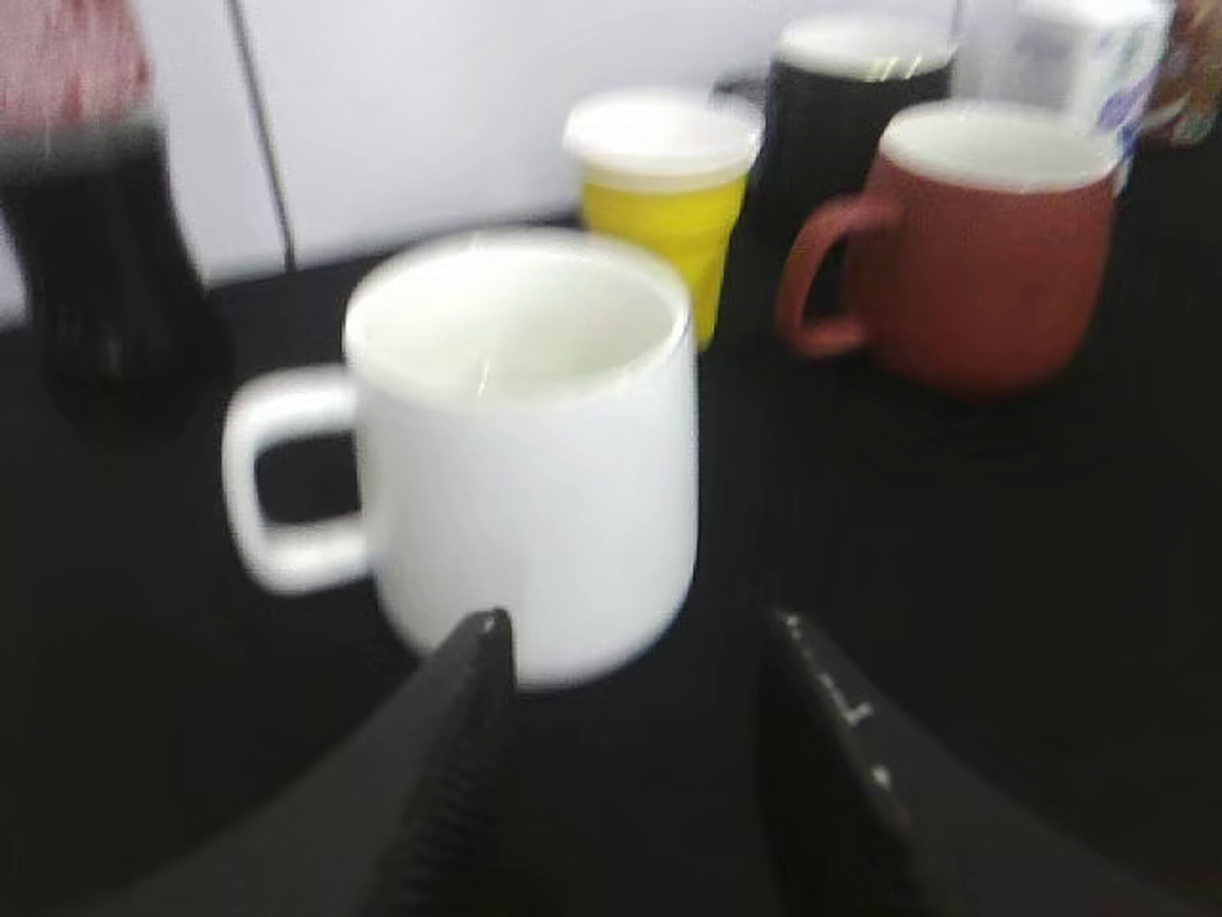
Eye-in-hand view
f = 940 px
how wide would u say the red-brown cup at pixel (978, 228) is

9.7 cm

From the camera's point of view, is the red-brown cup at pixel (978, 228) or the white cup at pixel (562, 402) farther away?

the red-brown cup

